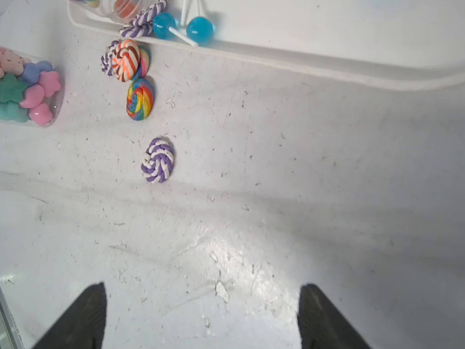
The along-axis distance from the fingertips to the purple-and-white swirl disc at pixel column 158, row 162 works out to 9.2 centimeters.
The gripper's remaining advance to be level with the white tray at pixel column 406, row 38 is 4.9 centimeters.
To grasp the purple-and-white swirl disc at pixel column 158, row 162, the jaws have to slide left.
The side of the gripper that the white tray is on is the right.
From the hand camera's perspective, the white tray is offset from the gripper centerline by 6.8 centimeters up.
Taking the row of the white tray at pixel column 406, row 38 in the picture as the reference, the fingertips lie below it.
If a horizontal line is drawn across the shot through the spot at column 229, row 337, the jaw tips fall above it.
